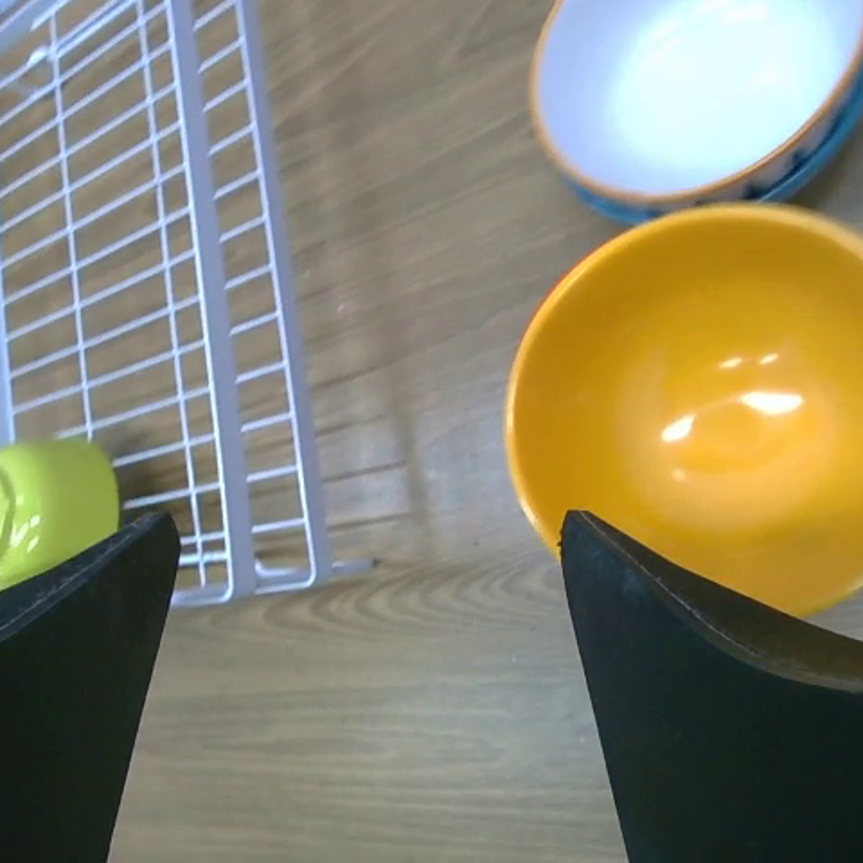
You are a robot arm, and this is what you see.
The sideways direction that takes the gripper toward the white bowl located at [671, 103] is right.
Going from the yellow-green bowl located at [36, 504] to the white bowl located at [671, 103] in camera left/right, up/down and forward/back terms: 11.7 inches to the right, 6.3 inches up and 4.7 inches back.
